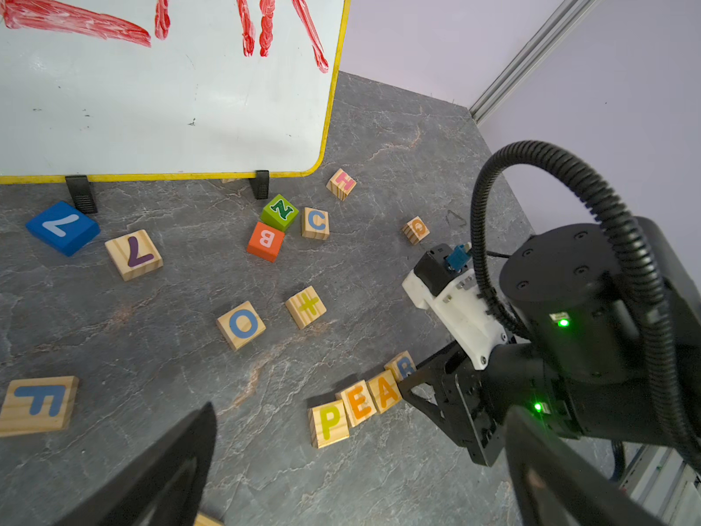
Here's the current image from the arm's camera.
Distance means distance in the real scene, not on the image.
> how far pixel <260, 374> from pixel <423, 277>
0.166 metres
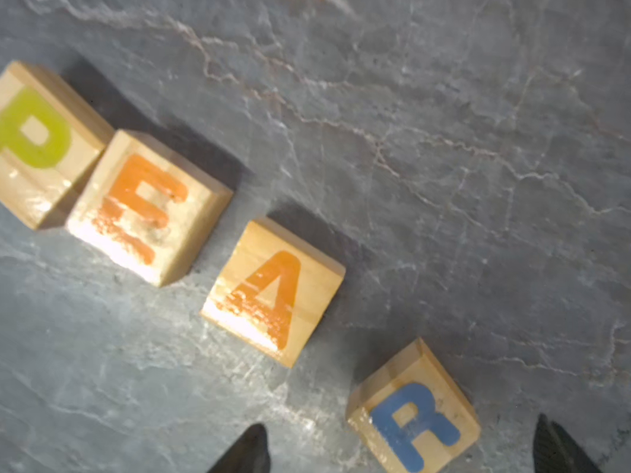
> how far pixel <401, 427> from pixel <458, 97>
0.093 metres
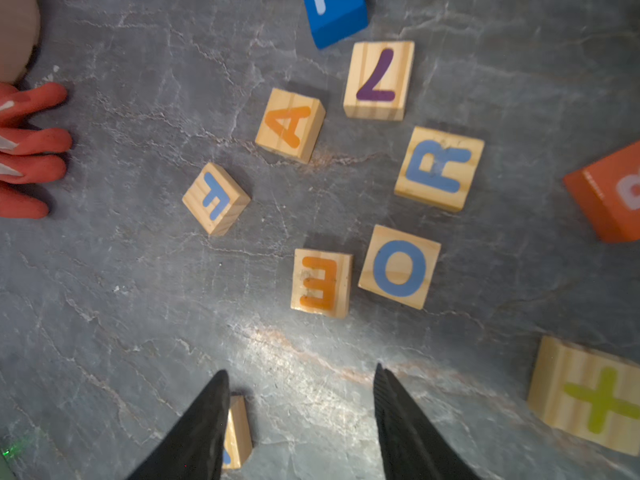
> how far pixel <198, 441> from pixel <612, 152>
0.181 metres
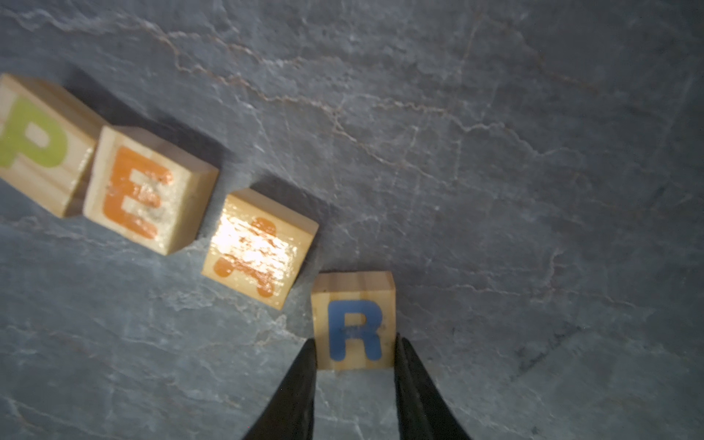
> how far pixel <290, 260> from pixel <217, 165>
0.042 metres
